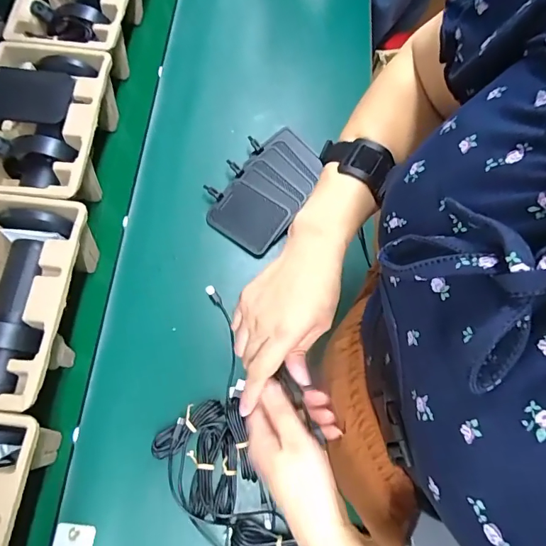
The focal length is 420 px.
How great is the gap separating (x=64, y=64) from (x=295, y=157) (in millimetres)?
336

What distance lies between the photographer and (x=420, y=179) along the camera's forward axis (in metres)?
0.225

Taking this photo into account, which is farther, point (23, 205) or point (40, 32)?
point (40, 32)

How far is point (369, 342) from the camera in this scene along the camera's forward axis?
0.344 meters

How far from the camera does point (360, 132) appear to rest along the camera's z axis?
35.6cm

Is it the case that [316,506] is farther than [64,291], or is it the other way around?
[64,291]

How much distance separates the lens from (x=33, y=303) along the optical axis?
0.431 metres

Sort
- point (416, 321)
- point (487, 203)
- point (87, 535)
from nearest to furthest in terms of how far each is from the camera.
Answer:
point (487, 203) < point (416, 321) < point (87, 535)

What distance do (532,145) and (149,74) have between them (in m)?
0.685

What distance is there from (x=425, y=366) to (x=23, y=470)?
0.370m

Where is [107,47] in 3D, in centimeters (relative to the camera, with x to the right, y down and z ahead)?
(-22.7, -30.9, 57.5)

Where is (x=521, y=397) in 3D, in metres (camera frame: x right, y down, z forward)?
(0.095, 0.048, 0.162)

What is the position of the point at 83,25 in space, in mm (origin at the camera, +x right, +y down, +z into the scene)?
(-267, -348, 589)

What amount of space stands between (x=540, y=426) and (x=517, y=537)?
4.1 centimetres

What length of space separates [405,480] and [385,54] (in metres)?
0.624

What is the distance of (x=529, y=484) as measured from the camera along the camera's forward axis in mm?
152

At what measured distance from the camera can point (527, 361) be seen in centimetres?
16.4

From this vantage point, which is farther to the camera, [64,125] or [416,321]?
[64,125]

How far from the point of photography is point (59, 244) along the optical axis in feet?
1.506

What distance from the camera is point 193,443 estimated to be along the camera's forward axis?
48.1 cm

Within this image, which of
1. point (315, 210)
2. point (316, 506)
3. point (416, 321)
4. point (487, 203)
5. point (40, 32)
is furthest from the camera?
point (40, 32)

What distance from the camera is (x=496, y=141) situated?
0.196 metres

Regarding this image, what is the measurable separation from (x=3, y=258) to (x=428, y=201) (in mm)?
478
